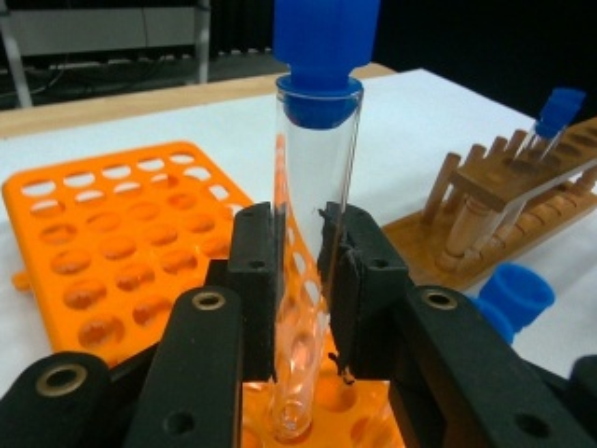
Which is closer: the wooden rack at (521, 196), the orange rack at (109, 245)?
the orange rack
Range to the surface at (206, 338)? No need to be exact.
approx. 0.06 meters
Relative to the surface at (282, 336), how far back does the surface at (504, 245) sit? No need to be exact.
approx. 0.23 meters
How much distance separates the camera from the blue cap at (321, 107)? No need to be exact.
approx. 0.06 meters
From where the camera sits, does the surface at (103, 120) lie nearer than the surface at (247, 191)? Yes or no?
no
At what distance from the camera does the surface at (383, 404) appear? No need to be exact.
approx. 0.16 meters
What's the depth of the surface at (198, 333) in this frame? No need to be exact.
approx. 0.06 meters
What's the straight distance from the blue cap at (321, 107) over to the orange rack at (109, 245)? No need to be exact.
approx. 0.17 meters
